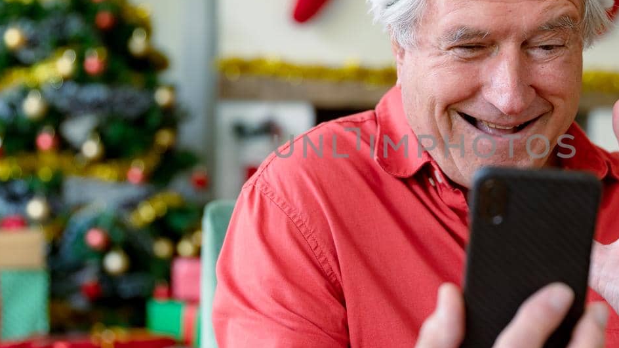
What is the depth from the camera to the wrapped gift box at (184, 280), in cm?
267.4
